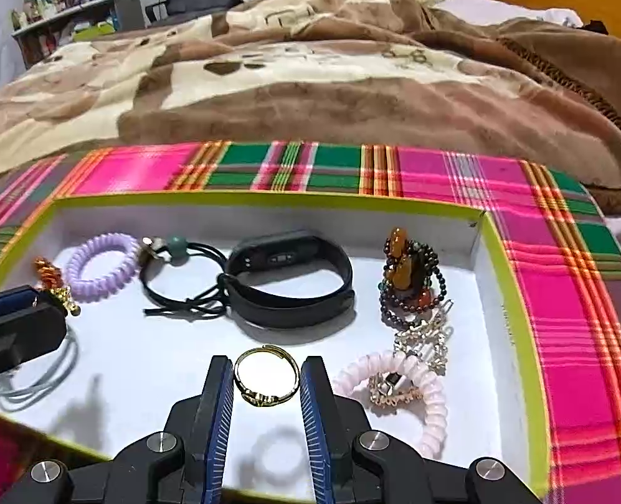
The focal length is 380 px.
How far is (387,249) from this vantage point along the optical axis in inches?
7.54

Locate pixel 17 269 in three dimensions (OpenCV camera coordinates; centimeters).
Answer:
(-18.3, 0.9, 19.0)

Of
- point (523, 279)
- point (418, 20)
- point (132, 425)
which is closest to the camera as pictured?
point (132, 425)

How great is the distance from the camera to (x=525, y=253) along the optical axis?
21.8cm

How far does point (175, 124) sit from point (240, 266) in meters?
0.399

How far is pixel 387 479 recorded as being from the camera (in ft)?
0.219

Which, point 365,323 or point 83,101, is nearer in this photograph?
point 365,323

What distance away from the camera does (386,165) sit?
29.4 cm

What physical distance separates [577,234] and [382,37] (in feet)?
2.669

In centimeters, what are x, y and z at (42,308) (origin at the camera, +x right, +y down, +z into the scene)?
(-9.5, 2.0, 11.1)

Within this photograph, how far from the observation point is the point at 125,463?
0.064 meters

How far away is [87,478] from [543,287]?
9.16 inches

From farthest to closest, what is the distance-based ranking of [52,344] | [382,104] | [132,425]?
1. [382,104]
2. [132,425]
3. [52,344]

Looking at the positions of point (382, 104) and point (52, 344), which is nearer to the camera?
point (52, 344)

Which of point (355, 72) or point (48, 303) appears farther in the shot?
point (355, 72)

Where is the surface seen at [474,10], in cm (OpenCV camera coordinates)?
(64.2, -90.1, 113.0)

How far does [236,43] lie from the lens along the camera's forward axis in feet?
2.862

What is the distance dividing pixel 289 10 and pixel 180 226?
110.3cm

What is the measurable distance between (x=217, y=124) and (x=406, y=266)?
1.333 feet

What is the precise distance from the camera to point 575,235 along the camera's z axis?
232 mm

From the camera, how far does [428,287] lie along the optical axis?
0.609 feet

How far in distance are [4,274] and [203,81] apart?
1.820ft

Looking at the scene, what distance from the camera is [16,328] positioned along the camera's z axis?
10.2cm
